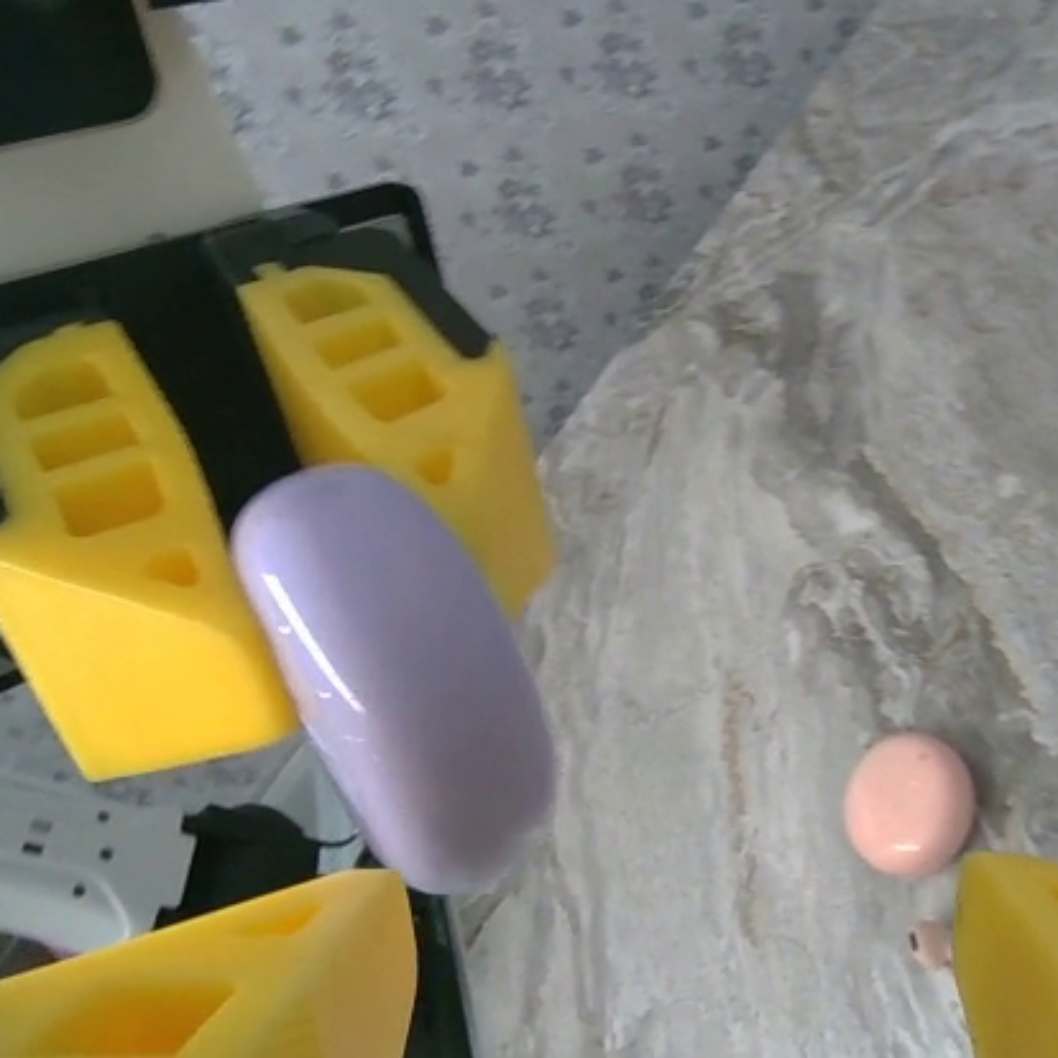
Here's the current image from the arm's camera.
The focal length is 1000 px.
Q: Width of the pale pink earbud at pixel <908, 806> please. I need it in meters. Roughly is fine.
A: Approximately 0.05 m.
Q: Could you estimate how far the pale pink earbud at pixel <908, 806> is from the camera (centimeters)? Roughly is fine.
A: Depth: 34 cm.
